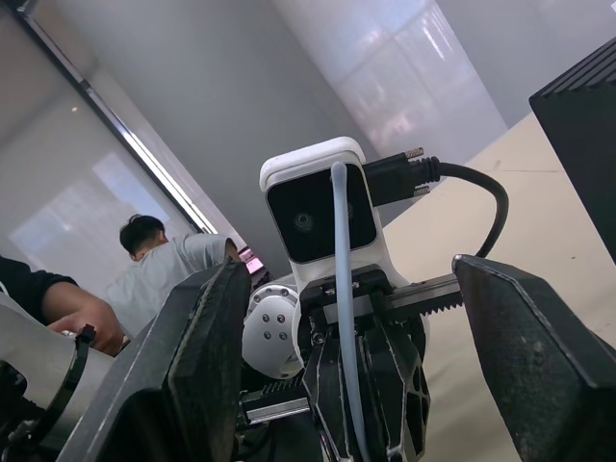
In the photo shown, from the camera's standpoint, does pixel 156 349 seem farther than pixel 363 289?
No

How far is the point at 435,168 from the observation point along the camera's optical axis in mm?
163

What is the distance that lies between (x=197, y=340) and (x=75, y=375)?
9.45 inches

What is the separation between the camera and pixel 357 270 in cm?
17.1

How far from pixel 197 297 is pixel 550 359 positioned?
0.206 ft

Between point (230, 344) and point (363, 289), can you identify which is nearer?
point (230, 344)

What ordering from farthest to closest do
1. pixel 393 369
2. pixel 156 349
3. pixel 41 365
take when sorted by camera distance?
1. pixel 41 365
2. pixel 393 369
3. pixel 156 349

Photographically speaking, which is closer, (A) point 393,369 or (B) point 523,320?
(B) point 523,320

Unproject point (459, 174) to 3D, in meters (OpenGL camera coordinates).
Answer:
(0.070, 0.026, -0.174)

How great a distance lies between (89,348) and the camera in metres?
0.281

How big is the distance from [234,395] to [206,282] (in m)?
0.025

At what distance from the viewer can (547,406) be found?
0.064 metres

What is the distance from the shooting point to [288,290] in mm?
249

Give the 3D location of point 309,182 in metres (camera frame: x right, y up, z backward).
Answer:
(0.001, 0.020, -0.157)

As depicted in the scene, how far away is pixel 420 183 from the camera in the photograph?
0.164m

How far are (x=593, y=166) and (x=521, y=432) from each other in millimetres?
153

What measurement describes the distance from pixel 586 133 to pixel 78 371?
0.319m

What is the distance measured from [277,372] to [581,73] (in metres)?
0.228

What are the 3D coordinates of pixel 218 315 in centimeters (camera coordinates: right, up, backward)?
(-1.7, -1.6, -7.1)

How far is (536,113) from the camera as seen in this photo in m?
0.171

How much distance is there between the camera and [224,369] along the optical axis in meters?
0.074

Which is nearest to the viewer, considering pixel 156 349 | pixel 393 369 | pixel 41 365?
pixel 156 349

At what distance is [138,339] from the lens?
0.065 meters
